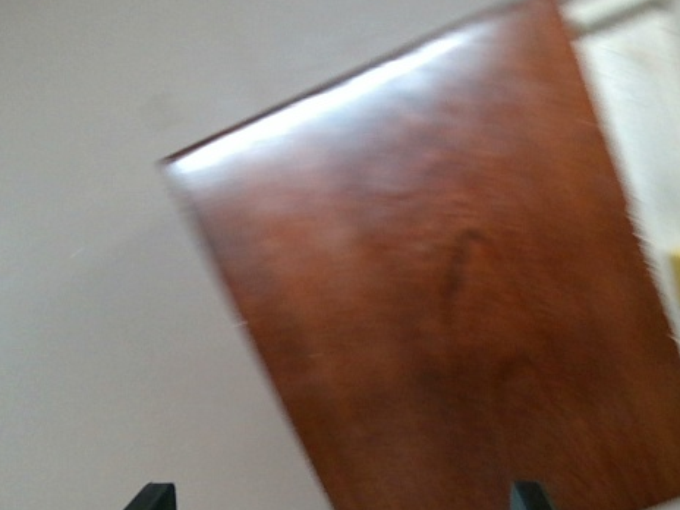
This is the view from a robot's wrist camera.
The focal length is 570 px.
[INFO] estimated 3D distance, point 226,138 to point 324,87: 67 millimetres
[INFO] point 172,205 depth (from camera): 577 millimetres
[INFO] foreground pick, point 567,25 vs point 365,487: point 567,25
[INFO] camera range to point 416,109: 340 millimetres
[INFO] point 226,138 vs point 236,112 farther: point 236,112
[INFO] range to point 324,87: 346 millimetres
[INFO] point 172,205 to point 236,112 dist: 112 millimetres
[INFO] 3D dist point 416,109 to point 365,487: 251 millimetres
